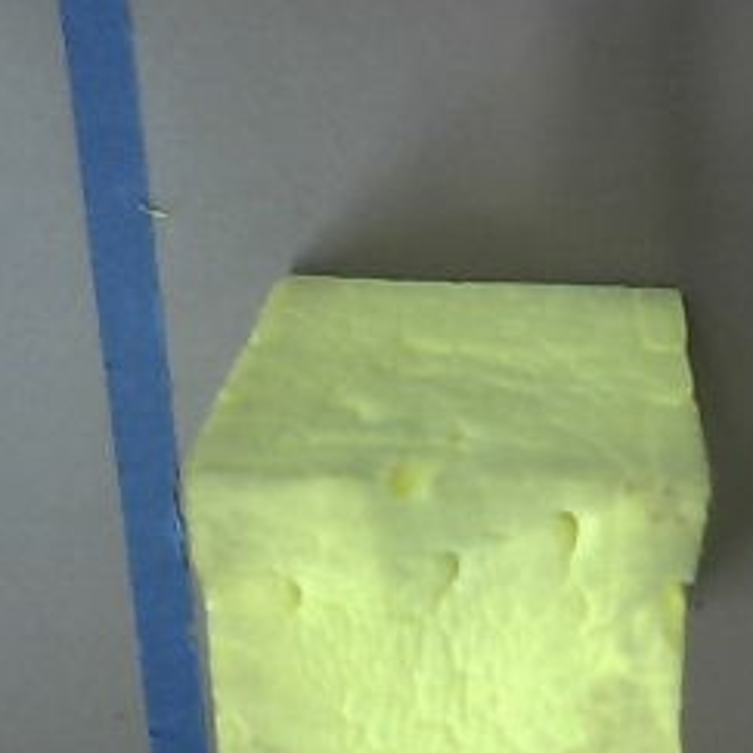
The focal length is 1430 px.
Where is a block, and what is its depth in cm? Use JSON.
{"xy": [453, 481], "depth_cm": 16.8}
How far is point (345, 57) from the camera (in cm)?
20.9
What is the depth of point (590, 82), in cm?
21.0
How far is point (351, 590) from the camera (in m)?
0.172
